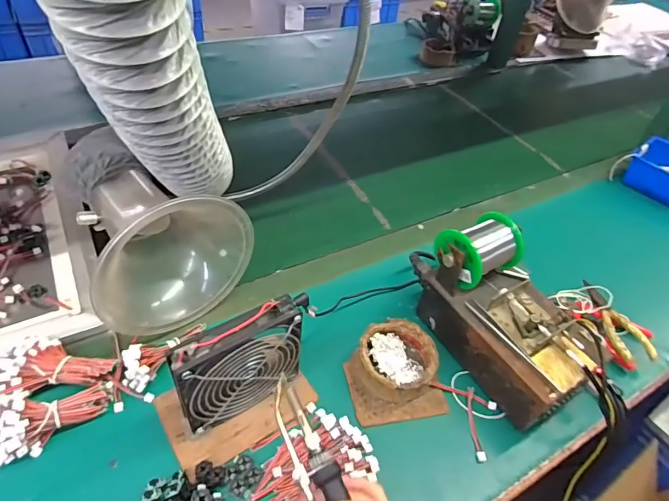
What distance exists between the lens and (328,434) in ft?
1.409

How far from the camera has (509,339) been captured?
46.0cm

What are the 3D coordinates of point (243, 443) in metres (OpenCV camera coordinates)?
(-0.089, 0.187, 0.429)

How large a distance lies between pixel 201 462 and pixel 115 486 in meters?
0.079

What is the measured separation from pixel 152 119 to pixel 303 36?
997 millimetres

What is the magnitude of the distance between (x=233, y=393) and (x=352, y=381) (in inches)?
5.33

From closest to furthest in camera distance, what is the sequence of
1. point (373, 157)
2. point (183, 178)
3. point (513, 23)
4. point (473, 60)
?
1. point (183, 178)
2. point (373, 157)
3. point (513, 23)
4. point (473, 60)

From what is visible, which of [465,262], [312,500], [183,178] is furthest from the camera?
[465,262]

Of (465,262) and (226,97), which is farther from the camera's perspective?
(226,97)

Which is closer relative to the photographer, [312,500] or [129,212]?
[312,500]

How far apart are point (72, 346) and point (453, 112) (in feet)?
2.641

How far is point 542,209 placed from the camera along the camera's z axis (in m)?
1.028

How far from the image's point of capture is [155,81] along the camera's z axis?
11.53 inches

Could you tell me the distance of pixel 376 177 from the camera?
86.3 cm

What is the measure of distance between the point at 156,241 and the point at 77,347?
0.474 ft

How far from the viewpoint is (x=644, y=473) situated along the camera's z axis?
929 mm

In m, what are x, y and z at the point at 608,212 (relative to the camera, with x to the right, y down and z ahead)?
(0.593, -0.082, 0.937)

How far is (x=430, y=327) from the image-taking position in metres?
0.545

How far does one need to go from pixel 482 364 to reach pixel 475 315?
0.053m

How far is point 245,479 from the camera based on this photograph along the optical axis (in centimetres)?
40.5

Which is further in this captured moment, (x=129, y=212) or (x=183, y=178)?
(x=129, y=212)

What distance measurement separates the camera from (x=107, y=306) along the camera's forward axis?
0.431 meters

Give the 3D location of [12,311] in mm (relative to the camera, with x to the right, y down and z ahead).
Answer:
(-380, 72, 516)
